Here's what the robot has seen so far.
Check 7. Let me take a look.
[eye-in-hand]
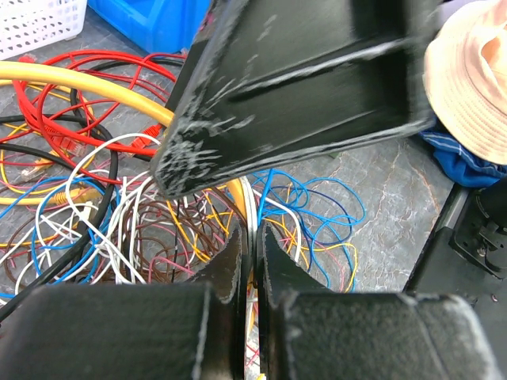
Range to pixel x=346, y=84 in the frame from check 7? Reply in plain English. The camera is separated from pixel x=346, y=84 in the frame from check 7 by 8.9 cm.
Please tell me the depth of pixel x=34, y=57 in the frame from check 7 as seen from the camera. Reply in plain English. Pixel x=34, y=57 in the frame from check 7 lies at roughly 36.7 cm from the camera.
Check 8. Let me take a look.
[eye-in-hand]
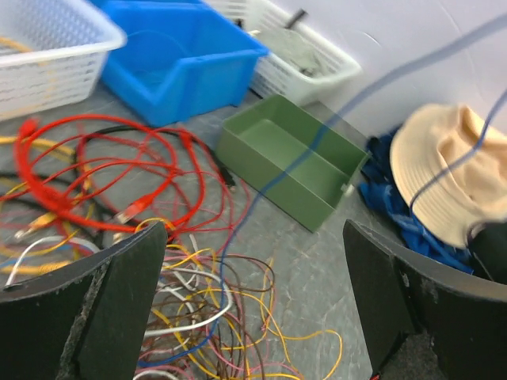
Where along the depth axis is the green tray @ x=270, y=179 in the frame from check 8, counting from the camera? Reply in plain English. The depth of the green tray @ x=270, y=179 in the frame from check 8 is 43.0 cm.
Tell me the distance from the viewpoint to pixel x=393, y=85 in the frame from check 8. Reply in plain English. Pixel x=393, y=85 in the frame from check 8 appears at a camera distance of 68.3 cm.
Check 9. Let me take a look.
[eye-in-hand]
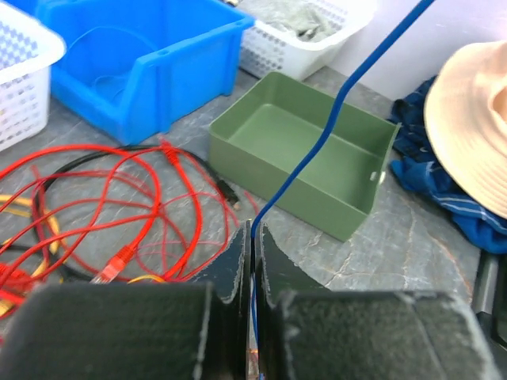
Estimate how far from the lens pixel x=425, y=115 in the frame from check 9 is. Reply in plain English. In camera coordinates, pixel x=425, y=115 in the frame from check 9 has a depth of 44.2 cm.
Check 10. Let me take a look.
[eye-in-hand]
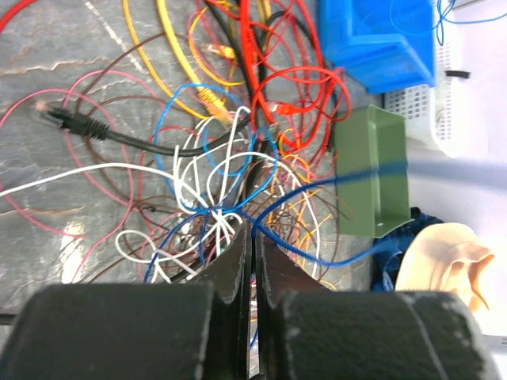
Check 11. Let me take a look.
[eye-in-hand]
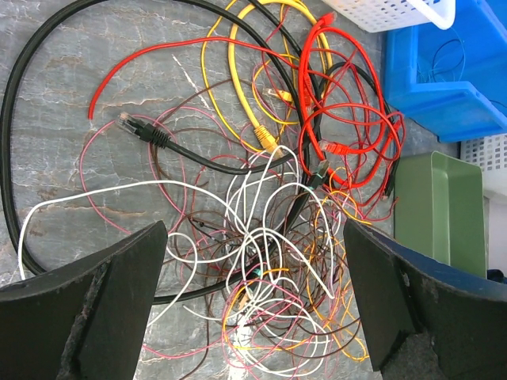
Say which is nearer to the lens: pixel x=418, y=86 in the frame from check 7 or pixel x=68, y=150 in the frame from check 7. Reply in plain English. Out of pixel x=418, y=86 in the frame from check 7 and pixel x=68, y=150 in the frame from check 7, closest to the camera is pixel x=418, y=86 in the frame from check 7.
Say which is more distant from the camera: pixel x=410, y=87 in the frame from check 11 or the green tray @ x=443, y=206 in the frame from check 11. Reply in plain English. Of pixel x=410, y=87 in the frame from check 11 and the green tray @ x=443, y=206 in the frame from check 11, the one farther from the camera is the green tray @ x=443, y=206 in the frame from check 11.
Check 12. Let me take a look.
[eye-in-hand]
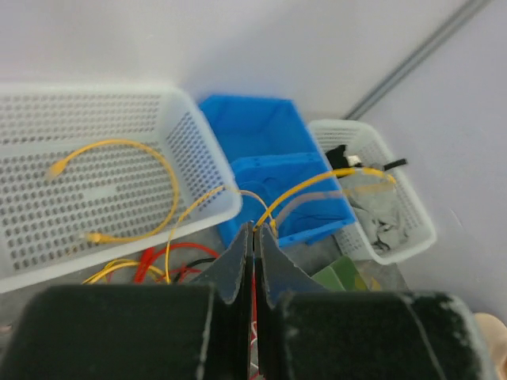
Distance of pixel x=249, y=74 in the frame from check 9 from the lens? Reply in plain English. Relative to the camera, pixel x=249, y=74 in the frame from check 9 sits at a depth of 54.5 cm.
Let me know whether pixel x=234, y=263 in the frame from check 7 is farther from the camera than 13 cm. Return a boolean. false
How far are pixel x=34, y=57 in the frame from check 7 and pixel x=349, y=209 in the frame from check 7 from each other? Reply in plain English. Pixel x=34, y=57 in the frame from check 7 and pixel x=349, y=209 in the frame from check 7 sit about 41.8 cm from each other.
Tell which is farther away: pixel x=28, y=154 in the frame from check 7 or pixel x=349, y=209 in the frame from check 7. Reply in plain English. Between pixel x=349, y=209 in the frame from check 7 and pixel x=28, y=154 in the frame from check 7, the one that lies farther from the camera is pixel x=349, y=209 in the frame from check 7.
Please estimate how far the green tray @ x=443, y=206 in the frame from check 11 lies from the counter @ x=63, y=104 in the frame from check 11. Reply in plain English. The direct distance between the green tray @ x=443, y=206 in the frame from check 11 and the counter @ x=63, y=104 in the frame from check 11 works out to 60.0 cm.
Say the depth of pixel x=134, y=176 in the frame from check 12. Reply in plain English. Pixel x=134, y=176 in the frame from check 12 appears at a camera distance of 53.2 cm.
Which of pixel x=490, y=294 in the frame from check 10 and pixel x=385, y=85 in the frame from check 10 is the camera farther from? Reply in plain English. Of pixel x=490, y=294 in the frame from check 10 and pixel x=385, y=85 in the frame from check 10, the one with the larger depth is pixel x=490, y=294 in the frame from check 10.
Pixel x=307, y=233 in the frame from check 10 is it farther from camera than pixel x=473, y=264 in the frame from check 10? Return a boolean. false
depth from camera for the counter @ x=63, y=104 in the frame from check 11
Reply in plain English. The camera is separated from the counter @ x=63, y=104 in the frame from check 11 by 23.3 cm.
